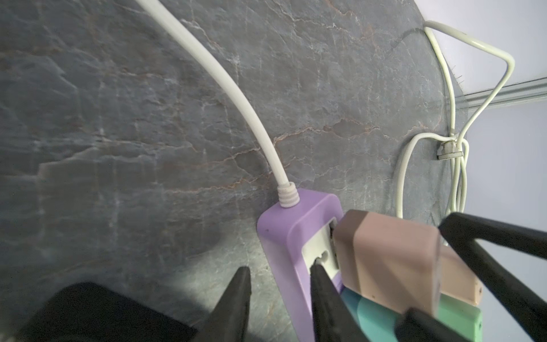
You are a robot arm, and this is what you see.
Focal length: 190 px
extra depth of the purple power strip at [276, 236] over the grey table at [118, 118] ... 2.5 centimetres
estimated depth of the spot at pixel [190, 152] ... 10.2 centimetres
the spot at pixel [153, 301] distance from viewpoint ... 9.2 centimetres
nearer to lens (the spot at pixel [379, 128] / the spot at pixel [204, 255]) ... The spot at pixel [204, 255]
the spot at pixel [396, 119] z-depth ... 24.5 centimetres
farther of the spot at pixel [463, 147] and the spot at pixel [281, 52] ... The spot at pixel [463, 147]
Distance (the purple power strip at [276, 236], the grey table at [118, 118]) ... 9.3 centimetres
